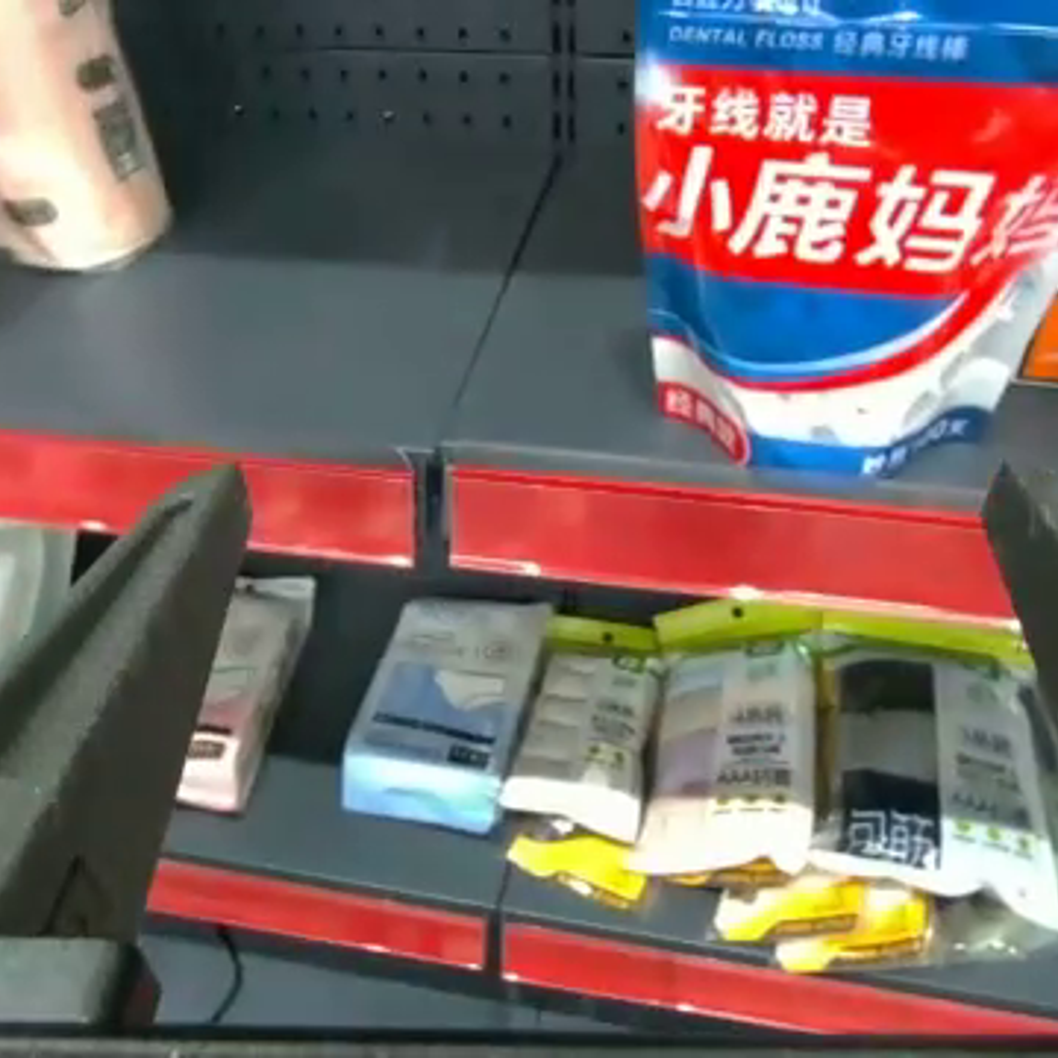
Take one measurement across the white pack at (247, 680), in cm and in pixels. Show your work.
Physical size ≈ 19.5 cm
Opposite edges: (205, 806), (281, 580)
Size in the image = √((281 - 205)² + (806 - 580)²) = 238 px
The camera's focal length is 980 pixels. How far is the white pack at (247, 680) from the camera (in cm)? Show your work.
Depth = focal length · physical size / size in the image = 980 · 19.5 / 238 = 80.3 cm
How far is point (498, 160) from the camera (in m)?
0.544
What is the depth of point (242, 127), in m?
0.575
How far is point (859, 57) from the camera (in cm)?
26.6
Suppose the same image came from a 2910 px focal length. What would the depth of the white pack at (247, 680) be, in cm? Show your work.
Depth = focal length · physical size / size in the image = 2910 · 19.5 / 238 = 238.4 cm
